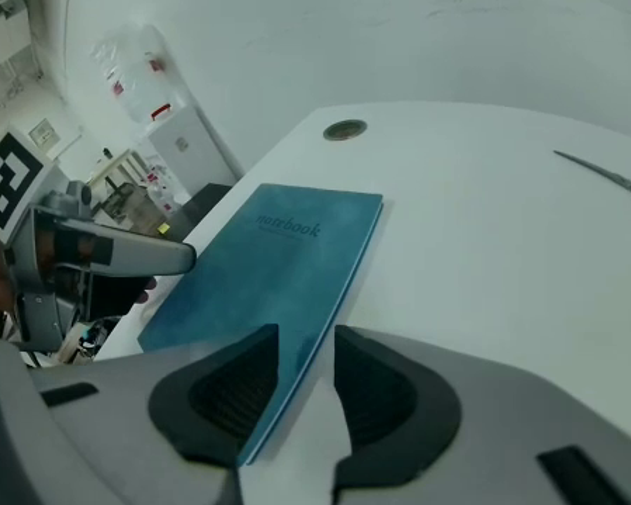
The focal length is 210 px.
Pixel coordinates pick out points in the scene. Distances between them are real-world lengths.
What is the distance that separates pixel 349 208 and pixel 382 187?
0.165 feet

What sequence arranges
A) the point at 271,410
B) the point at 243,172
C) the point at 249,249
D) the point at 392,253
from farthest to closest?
the point at 243,172 → the point at 249,249 → the point at 392,253 → the point at 271,410

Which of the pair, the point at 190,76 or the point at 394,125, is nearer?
the point at 394,125

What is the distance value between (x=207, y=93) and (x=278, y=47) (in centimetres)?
46.5

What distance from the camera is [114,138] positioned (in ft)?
5.808

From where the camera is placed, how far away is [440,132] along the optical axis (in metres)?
0.220

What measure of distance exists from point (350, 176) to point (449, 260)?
0.133 metres

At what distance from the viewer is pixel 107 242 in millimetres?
104

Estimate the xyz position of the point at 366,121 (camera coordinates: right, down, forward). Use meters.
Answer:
(0.081, -0.198, 0.284)

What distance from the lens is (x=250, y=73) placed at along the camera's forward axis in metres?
0.551

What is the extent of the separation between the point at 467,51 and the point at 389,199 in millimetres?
452

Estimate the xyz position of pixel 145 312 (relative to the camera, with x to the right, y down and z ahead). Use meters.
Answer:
(-0.179, 0.070, 0.188)

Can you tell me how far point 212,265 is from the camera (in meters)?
0.183

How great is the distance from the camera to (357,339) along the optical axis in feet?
0.316

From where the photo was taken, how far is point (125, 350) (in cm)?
16.5

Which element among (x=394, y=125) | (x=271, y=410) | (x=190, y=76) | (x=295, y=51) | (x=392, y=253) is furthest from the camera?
(x=190, y=76)

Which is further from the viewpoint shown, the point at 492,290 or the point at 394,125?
the point at 394,125

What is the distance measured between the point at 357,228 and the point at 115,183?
15.791ft

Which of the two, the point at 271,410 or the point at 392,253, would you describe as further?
the point at 392,253

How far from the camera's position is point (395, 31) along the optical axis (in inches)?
12.10

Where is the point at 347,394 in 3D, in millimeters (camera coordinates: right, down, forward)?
(17, 73, 101)

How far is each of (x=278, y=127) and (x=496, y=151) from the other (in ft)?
2.354

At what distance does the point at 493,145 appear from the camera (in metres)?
0.182
